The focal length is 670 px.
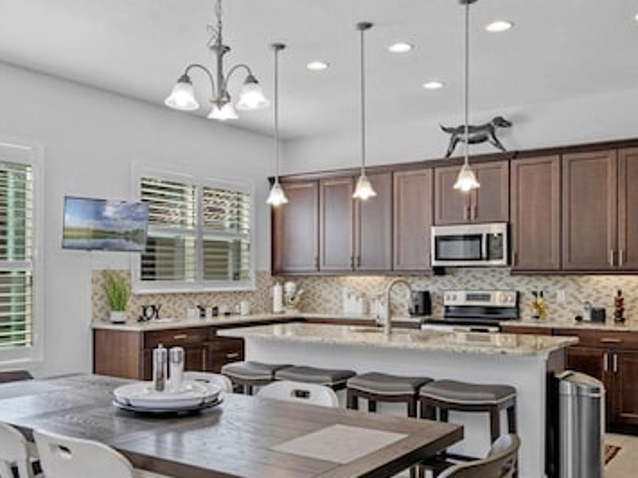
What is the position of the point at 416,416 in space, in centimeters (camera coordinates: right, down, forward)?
(60, 112, 422)

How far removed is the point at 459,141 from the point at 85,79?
3.70 metres

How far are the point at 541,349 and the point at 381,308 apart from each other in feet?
11.3

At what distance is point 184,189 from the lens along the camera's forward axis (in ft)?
22.6

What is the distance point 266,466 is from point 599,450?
2.90 meters

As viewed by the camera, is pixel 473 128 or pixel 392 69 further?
pixel 473 128

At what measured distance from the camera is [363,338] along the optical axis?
447cm

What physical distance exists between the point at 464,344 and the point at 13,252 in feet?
11.6

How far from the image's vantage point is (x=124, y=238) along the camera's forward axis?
5.95 meters

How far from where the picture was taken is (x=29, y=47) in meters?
4.77

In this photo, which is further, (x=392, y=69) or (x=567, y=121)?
(x=567, y=121)

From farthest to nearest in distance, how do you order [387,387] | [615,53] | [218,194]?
[218,194], [615,53], [387,387]

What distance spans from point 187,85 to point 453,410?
8.00ft

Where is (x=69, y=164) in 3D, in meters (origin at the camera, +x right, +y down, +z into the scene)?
(-2.16, -0.64, 5.64)

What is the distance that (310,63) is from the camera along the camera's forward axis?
5327 millimetres

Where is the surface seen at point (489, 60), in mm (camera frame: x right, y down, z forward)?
(1302, -1372, 5361)

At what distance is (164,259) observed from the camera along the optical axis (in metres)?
6.57

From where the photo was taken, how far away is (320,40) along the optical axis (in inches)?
189

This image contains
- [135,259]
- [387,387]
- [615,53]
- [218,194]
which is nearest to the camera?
[387,387]

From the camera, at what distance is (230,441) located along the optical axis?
2260 millimetres

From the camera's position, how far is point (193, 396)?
2688mm

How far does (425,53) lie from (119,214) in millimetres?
2931

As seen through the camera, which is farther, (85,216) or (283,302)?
(283,302)
